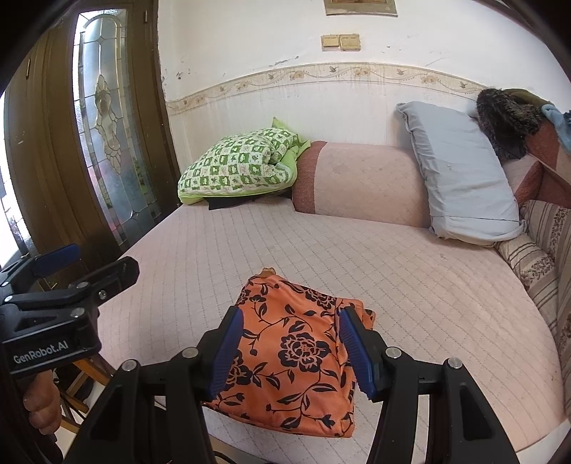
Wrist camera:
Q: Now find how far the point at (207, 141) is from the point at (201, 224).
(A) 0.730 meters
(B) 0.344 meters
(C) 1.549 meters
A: A
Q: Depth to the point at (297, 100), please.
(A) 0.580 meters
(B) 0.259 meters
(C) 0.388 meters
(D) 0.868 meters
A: D
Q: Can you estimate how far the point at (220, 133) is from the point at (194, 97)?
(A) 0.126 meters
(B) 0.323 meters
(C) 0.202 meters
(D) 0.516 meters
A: B
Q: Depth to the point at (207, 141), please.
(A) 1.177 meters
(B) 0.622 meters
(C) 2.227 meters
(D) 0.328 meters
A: A
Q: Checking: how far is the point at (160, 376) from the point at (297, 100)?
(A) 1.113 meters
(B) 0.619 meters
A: A
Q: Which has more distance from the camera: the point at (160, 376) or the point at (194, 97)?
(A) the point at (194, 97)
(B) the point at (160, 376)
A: A
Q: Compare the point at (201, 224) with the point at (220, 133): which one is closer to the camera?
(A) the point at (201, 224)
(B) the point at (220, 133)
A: A
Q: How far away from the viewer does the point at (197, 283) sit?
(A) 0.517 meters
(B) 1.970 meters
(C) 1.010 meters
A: A
